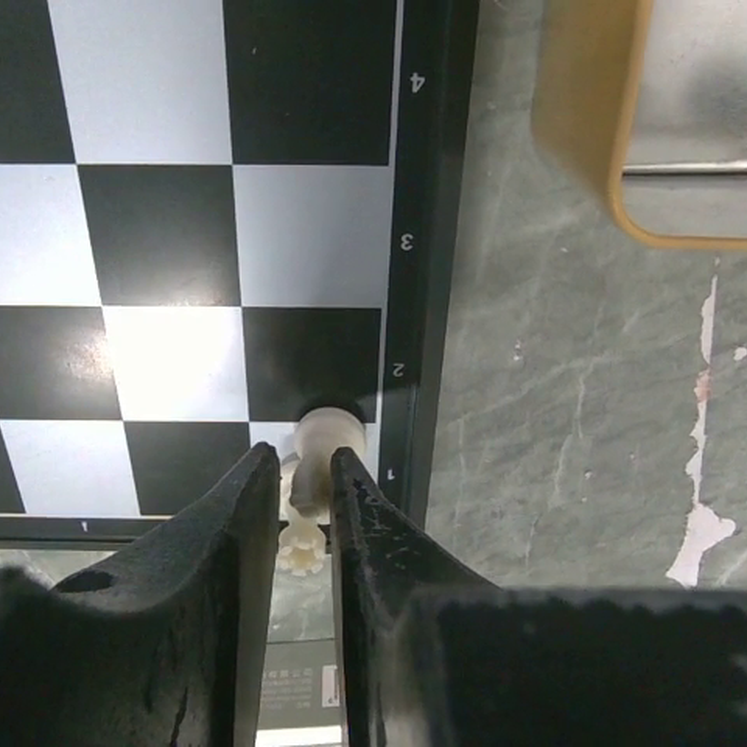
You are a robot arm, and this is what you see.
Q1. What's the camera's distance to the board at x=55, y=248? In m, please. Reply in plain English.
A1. It's roughly 0.144 meters from the lens.

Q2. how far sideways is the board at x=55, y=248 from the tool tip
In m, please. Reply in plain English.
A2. Around 0.054 meters left.

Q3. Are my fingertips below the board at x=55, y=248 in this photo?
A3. Yes.

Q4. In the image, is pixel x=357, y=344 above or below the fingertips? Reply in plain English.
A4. In the image, pixel x=357, y=344 is above the fingertips.

